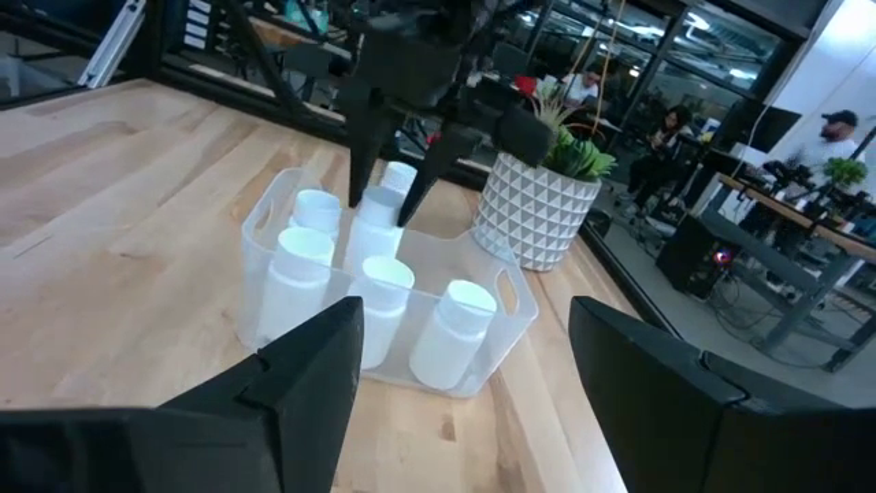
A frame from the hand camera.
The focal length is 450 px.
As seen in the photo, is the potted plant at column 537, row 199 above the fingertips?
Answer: yes
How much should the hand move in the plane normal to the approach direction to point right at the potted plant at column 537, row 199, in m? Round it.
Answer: right 0.11 and down 0.07
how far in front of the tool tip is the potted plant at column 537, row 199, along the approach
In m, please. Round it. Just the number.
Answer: 0.40
